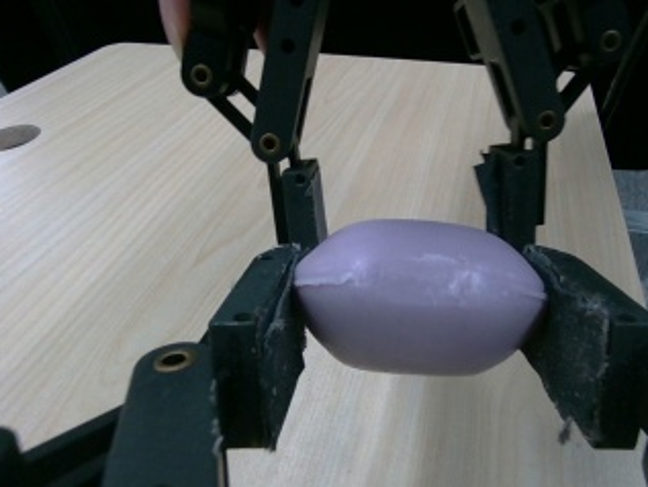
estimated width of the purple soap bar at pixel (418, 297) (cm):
3.0
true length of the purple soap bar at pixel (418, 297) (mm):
47
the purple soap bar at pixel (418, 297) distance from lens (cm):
7.8
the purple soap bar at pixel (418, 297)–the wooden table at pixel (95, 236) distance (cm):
29.7
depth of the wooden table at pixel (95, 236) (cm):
29.9
